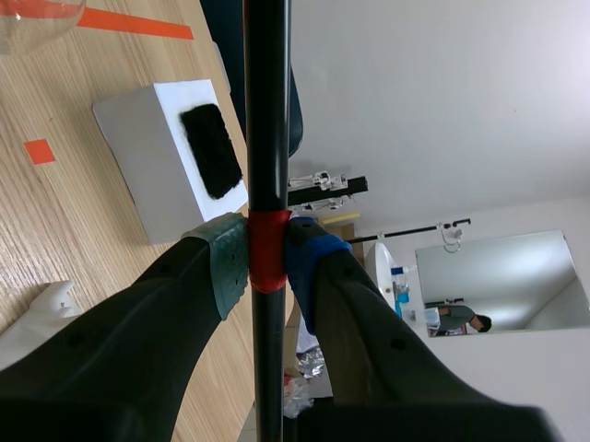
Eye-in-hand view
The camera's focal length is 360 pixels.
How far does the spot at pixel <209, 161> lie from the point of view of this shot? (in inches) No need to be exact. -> Approx. 15 in.
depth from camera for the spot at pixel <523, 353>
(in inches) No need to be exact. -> Approx. 92 in.
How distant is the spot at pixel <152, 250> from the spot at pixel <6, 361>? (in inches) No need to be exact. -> Approx. 7 in.
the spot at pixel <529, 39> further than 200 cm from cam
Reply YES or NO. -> NO.
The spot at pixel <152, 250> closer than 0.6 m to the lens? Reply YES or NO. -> YES.
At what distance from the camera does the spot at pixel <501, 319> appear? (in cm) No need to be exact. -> Approx. 258 cm.
